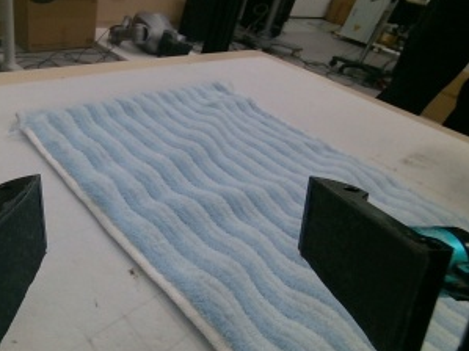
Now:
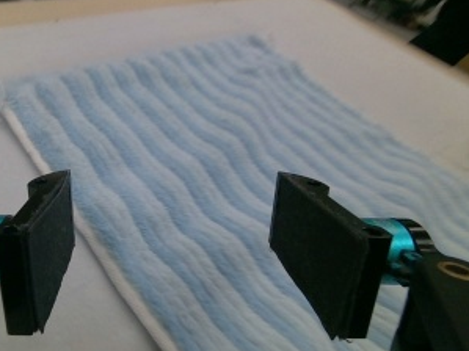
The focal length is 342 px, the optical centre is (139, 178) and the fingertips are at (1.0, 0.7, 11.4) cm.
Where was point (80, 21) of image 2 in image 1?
[80, 76]
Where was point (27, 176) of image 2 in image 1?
[41, 168]
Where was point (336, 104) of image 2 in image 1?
[283, 126]
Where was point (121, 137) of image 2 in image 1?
[111, 145]
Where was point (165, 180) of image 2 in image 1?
[143, 170]
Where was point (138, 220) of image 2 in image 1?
[123, 191]
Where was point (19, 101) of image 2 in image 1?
[36, 124]
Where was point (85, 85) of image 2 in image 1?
[84, 114]
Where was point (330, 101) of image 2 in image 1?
[278, 124]
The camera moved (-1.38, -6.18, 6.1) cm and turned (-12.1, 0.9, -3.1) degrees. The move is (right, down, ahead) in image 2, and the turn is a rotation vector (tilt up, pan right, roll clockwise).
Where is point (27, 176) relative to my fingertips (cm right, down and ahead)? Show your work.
Match in image 1: (41, 168)
Lens distortion: small
Corrected for the turn = (41, 168) rotated by (12.1, -0.9, 3.1) degrees = (35, 88)
Shift in y = 88 − 176 = -88 px
Pixels from centre = 88 − 178 = -90 px
Depth = (focal length × move down − pixels from centre × move ahead) ÷ shift = (342 × (-6.18) − (-90) × 6.1) ÷ (-88) = (-2113.56 − (-549)) ÷ (-88) = -1564.56 ÷ (-88) = 17.8 cm
Right of the camera = (x − centre x) × depth ÷ focal length = (27 − 139) × 17.8 ÷ 342 = -5.8 cm
Down from the camera = (y − centre y) × depth ÷ focal length = (176 − 178) × 17.8 ÷ 342 = -0.1 cm
Offset = (right, down, depth) − fingertips = (-5.8, -0.1, 17.8) − (1.0, 0.7, 11.4) = (-6.8, -0.8, 6.4) cm
Would closing now pinch that exact spot? no
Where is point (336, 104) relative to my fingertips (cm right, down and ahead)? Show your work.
Match in image 1: (283, 126)
Lens distortion: small
Corrected for the turn = (283, 126) rotated by (12.1, -0.9, 3.1) degrees = (289, 57)
Shift in x = 289 − 336 = -47 px
Pixels from centre = 289 − 139 = 150 px
Depth = (focal length × move right − pixels from centre × move ahead) ÷ shift = (342 × (-1.38) − 150 × 6.1) ÷ (-47) = (-471.96 − 915) ÷ (-47) = -1386.96 ÷ (-47) = 29.5 cm
Right of the camera ≈ 17.1 cm
Down from the camera ≈ -6.5 cm
Offset = (right, down, depth) − fingertips = (17.1, -6.5, 29.5) − (1.0, 0.7, 11.4) = (16.1, -7.2, 18.1) cm
Would closing now pinch that exact spot? no
